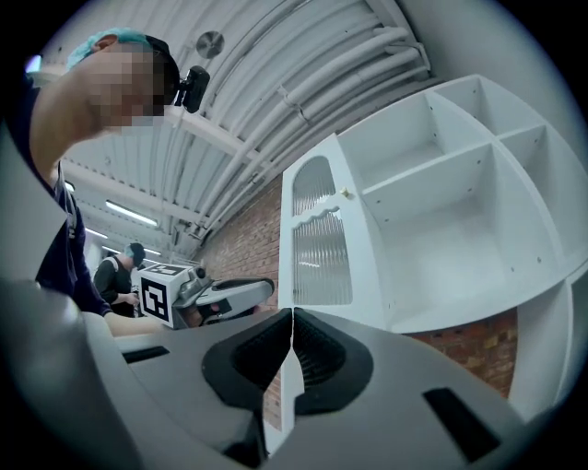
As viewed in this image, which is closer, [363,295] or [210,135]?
[363,295]

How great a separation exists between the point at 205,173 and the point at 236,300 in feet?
7.382

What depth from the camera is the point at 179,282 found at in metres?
0.155

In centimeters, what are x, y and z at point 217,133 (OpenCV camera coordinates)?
(-78.7, -104.9, 114.1)

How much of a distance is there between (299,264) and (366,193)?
0.275 meters

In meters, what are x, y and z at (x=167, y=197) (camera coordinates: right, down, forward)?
(-2.453, -0.735, 2.107)

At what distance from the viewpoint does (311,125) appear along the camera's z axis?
3.144ft

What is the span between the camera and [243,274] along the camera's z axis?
4.186ft

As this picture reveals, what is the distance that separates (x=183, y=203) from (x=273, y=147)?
2.355 m

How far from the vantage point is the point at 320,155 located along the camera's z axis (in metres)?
0.488

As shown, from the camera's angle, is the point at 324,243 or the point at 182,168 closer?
the point at 324,243

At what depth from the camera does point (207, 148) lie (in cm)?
142.6

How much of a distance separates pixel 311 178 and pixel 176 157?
206.8 cm

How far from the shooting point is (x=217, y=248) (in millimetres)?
2205

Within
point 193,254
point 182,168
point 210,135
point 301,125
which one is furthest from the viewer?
point 193,254

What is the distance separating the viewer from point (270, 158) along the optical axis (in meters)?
1.296

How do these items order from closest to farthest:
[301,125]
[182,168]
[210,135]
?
[301,125] < [210,135] < [182,168]

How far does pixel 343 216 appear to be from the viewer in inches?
13.32

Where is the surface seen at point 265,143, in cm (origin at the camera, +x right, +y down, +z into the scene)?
(-31.4, -102.9, 138.7)

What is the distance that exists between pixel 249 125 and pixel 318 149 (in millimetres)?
1249

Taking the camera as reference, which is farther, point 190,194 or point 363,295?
point 190,194

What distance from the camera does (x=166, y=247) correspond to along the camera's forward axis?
3774 millimetres

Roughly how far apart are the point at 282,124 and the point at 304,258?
140.4 cm
